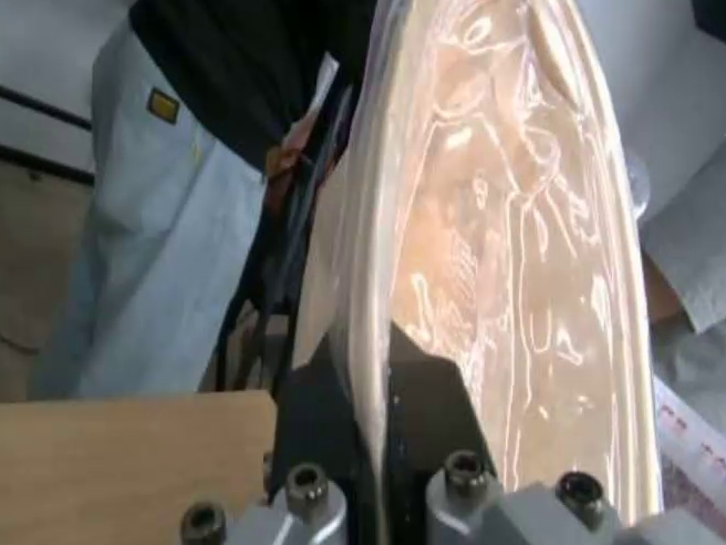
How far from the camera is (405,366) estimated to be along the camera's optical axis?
12.7 cm

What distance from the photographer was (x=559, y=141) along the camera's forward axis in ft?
0.670

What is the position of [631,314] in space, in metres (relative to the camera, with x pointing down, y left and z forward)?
(0.012, -0.099, 0.209)

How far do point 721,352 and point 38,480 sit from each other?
0.813m

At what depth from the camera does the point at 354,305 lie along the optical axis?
12.1 centimetres

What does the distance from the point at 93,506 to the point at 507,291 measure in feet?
1.301

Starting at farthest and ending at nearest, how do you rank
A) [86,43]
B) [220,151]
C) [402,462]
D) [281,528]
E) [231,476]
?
[86,43] → [220,151] → [231,476] → [402,462] → [281,528]

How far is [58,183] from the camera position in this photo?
244.5 cm

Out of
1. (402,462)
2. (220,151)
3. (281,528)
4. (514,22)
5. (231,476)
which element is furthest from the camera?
(220,151)

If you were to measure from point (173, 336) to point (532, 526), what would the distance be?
36.25 inches

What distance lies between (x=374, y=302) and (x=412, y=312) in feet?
0.197

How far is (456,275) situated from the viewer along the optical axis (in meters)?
0.188

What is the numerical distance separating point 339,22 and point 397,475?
78.8 cm

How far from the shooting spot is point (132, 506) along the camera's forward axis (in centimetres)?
46.1

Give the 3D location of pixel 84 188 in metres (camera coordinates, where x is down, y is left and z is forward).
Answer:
(-0.307, 1.369, 2.555)

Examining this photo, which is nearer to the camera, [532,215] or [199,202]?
[532,215]

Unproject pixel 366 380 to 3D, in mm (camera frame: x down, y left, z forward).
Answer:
(18, -1, 118)

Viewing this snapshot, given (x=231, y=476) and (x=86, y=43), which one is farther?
(x=86, y=43)

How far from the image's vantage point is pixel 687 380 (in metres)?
0.760

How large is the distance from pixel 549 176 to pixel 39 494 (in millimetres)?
427

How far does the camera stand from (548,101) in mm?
203

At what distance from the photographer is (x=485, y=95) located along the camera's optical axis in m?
0.192

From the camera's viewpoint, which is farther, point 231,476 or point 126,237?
point 126,237
